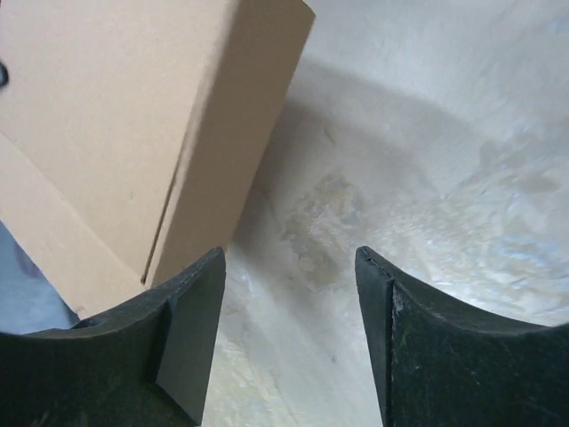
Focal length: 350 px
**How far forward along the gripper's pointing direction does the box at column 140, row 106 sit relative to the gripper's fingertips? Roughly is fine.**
4 in or so.

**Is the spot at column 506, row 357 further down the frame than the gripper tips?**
Yes.

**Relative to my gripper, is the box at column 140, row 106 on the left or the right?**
Going by the photo, left.

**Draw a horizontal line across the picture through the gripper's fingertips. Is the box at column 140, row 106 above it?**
Yes.

